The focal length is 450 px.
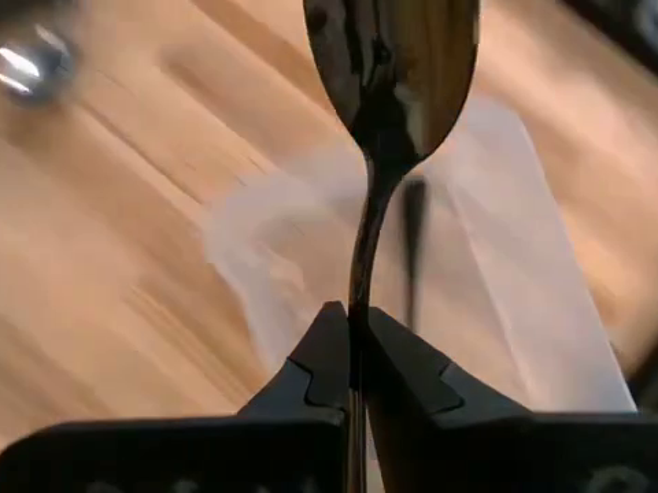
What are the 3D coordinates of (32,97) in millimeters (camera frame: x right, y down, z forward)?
(-176, -88, 258)

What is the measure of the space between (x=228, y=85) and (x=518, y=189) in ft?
0.60

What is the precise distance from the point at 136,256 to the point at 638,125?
0.31 metres

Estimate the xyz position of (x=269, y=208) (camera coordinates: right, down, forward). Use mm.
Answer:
(-35, -22, 262)

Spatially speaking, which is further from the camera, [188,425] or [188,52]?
[188,52]

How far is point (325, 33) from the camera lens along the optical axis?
0.283ft

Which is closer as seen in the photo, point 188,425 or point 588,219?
point 188,425

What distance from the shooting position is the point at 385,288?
0.856 ft

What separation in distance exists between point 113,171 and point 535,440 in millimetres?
272

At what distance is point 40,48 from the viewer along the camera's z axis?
24.8 cm

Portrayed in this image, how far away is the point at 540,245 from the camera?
10.41 inches

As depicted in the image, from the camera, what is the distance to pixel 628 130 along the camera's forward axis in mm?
270

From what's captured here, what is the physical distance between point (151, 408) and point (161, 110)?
0.17 m

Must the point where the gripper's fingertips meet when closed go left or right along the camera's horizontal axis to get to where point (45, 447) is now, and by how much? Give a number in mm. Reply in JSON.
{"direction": "left", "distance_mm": 31}

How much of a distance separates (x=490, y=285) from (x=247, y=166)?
159mm

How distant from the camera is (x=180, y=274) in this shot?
10.17 inches

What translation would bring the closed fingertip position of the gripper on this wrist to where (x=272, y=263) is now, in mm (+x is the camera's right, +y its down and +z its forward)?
(-42, -8, 150)

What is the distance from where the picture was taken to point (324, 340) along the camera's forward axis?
0.08 meters

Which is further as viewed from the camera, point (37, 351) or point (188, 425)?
point (37, 351)

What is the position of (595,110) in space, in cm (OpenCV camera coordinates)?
(16.2, -8.3, 27.0)

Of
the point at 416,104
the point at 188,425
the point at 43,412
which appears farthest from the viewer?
the point at 43,412

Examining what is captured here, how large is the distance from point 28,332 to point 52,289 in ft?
0.09

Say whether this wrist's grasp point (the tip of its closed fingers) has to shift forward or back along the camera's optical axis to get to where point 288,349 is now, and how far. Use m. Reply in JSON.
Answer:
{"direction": "forward", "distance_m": 0.148}

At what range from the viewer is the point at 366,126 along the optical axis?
0.299ft

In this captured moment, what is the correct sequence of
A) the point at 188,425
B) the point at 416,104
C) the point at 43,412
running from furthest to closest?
the point at 43,412
the point at 416,104
the point at 188,425

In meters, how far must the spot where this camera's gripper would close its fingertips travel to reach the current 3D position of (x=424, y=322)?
0.16

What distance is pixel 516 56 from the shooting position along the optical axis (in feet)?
0.89
